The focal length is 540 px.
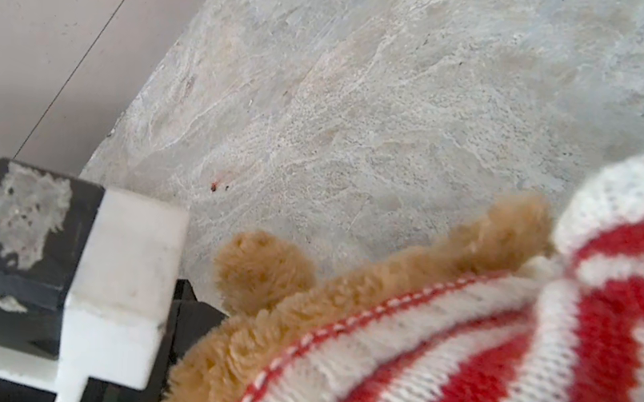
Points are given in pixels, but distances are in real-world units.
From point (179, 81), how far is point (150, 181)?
10.4cm

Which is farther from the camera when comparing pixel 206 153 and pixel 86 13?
pixel 86 13

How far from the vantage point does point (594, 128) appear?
307mm

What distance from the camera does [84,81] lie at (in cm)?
59.7

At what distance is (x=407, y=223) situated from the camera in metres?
0.338

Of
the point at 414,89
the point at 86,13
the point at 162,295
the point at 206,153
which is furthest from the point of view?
the point at 86,13

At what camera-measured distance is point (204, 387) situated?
0.478ft

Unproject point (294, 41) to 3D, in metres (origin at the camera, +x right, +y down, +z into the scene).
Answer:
(-0.028, -0.124, 0.459)

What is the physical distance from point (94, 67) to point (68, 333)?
0.571 metres

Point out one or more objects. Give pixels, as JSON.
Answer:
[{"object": "sweater", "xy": [595, 392]}]

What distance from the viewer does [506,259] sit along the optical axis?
15.7 centimetres

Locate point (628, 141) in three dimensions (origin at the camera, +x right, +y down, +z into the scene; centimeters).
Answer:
(14.2, -2.6, 29.6)

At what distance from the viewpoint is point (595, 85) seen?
31.6cm

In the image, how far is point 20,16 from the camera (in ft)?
1.726

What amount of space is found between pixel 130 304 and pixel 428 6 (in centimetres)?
34.8

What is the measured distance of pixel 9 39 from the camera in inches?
20.80

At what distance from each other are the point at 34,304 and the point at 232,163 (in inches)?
13.83
